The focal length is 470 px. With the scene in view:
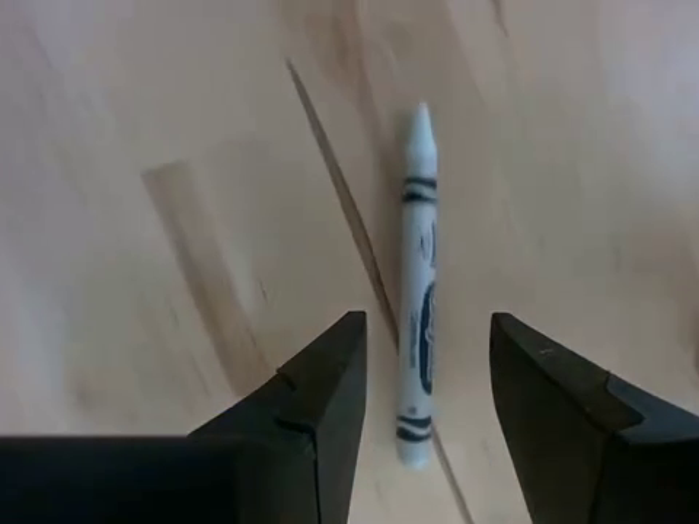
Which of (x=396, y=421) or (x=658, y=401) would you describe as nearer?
(x=658, y=401)

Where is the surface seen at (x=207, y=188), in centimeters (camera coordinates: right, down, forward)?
(-3.5, -1.8, 12.1)

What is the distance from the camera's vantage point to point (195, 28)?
0.118m

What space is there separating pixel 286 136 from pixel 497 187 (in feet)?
0.183

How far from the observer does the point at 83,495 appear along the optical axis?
0.117 ft

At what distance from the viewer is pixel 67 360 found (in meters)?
0.124

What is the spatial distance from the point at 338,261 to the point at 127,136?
0.195 ft

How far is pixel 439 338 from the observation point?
0.125 metres

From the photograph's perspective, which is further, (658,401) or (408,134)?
(408,134)

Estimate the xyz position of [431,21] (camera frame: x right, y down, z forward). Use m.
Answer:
(0.021, -0.061, 0.118)

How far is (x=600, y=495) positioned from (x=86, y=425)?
0.119 m

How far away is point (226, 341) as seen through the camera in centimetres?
12.4

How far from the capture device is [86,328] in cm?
12.3

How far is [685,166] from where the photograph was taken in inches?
4.79

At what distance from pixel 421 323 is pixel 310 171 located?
48mm

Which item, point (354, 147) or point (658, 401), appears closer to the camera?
point (658, 401)

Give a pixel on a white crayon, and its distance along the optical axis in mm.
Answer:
[418,291], 118 mm

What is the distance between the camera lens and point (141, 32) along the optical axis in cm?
11.8
